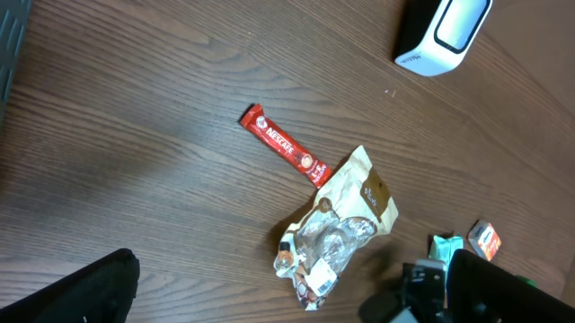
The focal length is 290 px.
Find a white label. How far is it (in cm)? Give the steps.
Position in the image: (322, 277)
Endpoints: (311, 287), (330, 268)
Size in the image = sqrt((330 - 311)^2 + (287 - 268)^2) = 27 px
Physical size: about 3.8 cm
Depth = focal length * physical size / size in the image = 290 * 3.8 / 27 = 40.8 cm
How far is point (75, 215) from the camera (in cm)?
30.1
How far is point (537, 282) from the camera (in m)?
0.774
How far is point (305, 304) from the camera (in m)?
0.423
